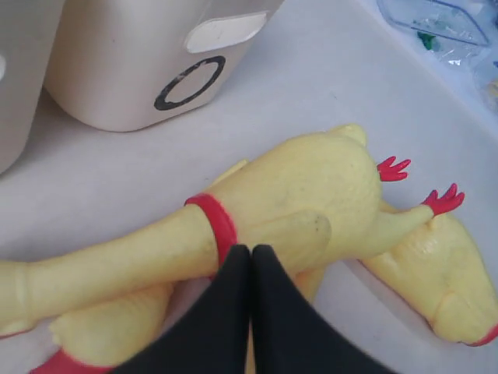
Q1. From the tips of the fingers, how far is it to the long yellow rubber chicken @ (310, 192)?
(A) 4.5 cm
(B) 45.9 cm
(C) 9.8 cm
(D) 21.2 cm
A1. (C)

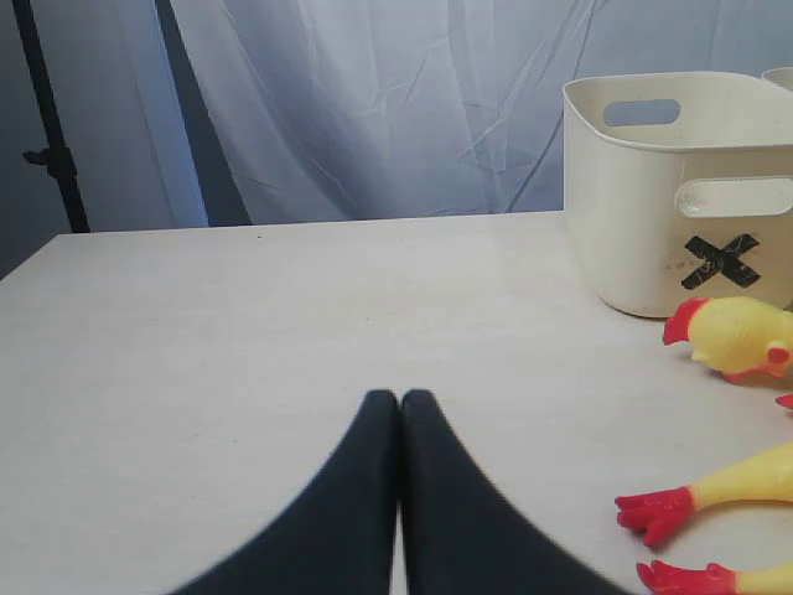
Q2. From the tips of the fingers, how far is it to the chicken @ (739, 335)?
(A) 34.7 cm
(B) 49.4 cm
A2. (A)

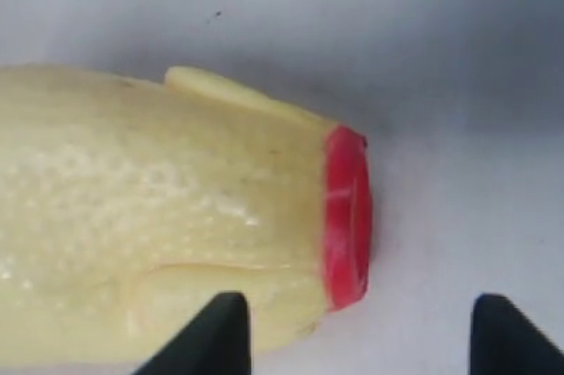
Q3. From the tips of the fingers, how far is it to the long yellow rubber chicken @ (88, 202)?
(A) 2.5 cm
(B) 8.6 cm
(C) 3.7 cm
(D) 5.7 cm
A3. (B)

